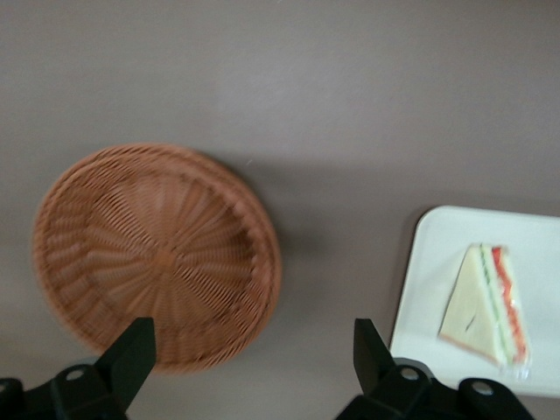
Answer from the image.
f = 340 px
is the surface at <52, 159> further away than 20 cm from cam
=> Yes.
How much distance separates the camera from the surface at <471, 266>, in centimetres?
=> 45.3 cm.
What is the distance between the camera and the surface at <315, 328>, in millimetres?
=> 481 mm.
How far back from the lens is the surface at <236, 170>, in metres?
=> 0.422 m.
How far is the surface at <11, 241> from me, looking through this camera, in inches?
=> 17.7 in.
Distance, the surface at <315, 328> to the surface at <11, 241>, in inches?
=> 16.8 in.
